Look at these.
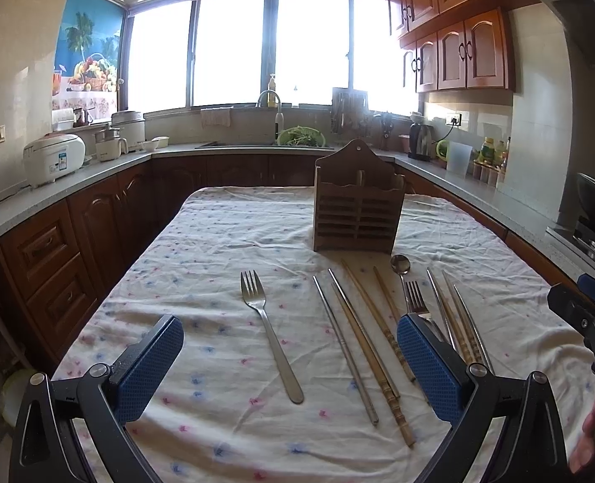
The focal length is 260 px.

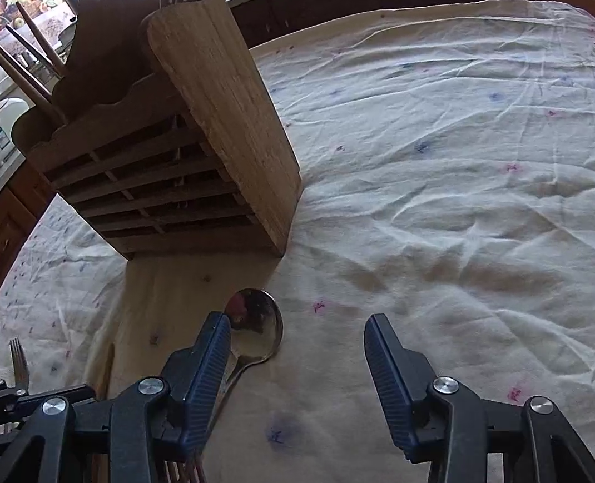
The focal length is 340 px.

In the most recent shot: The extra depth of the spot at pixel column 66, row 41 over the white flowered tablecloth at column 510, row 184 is 1060 millimeters.
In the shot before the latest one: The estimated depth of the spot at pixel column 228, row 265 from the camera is 377 millimeters.
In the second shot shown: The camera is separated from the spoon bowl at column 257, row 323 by 150 millimeters.
